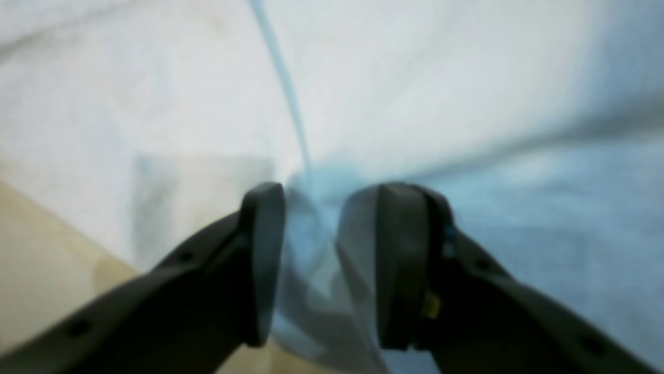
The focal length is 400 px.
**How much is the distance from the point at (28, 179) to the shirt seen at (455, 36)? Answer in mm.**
148

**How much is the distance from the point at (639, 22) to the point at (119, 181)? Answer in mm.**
167

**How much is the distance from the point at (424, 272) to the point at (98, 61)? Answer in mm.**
118

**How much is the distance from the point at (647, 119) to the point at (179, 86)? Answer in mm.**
143

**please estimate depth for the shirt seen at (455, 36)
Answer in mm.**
116

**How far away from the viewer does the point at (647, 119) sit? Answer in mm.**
115

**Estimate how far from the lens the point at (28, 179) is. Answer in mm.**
140

